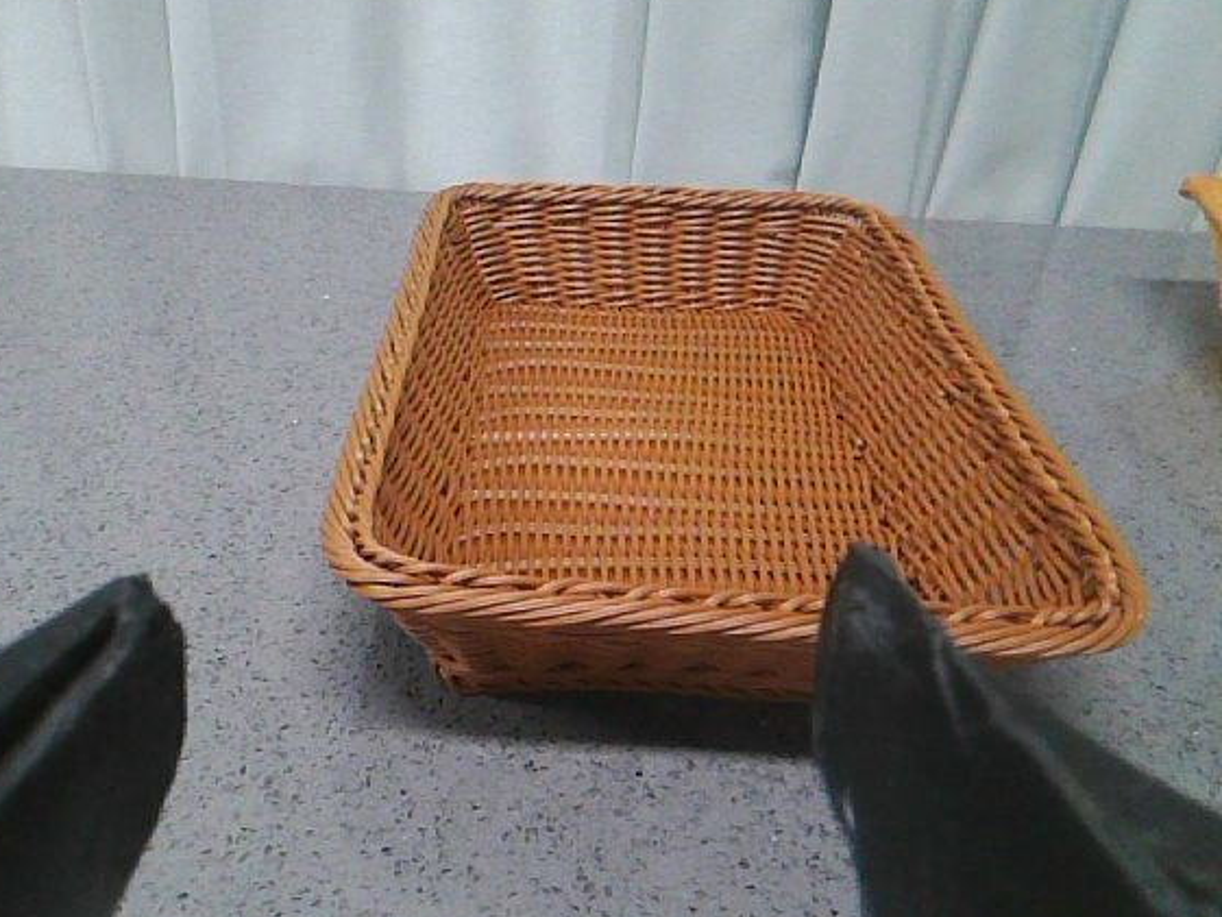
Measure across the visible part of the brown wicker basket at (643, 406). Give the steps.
True span ~ 24.4 cm
Opposite edges: (346, 436), (1054, 446)
Apparent span = sqrt((1054 - 346)**2 + (446 - 436)**2) = 708 px
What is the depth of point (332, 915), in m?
0.284
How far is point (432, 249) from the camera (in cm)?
50.0
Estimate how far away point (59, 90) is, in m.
0.726
